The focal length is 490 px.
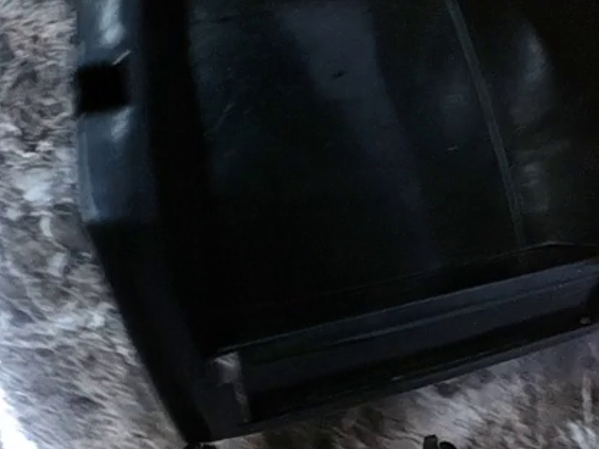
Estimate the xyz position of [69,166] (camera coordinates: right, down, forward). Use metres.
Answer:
(-0.065, -0.016, 0.130)

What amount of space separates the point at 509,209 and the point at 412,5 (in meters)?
0.074

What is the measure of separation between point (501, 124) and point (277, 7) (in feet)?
0.264

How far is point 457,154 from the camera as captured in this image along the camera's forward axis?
5.70 inches

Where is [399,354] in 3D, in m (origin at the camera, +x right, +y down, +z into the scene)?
(0.019, 0.025, 0.090)

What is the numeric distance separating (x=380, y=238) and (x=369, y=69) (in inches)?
2.04

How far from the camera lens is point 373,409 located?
0.432 ft

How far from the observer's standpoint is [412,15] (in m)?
0.150

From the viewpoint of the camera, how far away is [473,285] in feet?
0.453

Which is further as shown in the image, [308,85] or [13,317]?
[308,85]

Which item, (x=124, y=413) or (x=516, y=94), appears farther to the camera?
(x=516, y=94)

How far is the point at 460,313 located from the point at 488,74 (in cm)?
9.4

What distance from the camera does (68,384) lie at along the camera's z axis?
12.0cm

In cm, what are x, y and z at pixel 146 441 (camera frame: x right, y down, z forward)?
(-4.2, 5.8, 12.0)

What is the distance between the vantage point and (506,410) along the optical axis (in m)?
0.138

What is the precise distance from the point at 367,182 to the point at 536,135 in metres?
0.057

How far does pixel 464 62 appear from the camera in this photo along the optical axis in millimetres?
150

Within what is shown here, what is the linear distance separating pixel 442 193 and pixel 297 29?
0.218 feet

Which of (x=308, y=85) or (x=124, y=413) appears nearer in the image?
(x=124, y=413)

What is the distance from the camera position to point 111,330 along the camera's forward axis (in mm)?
124

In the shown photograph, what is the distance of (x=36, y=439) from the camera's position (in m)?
0.115
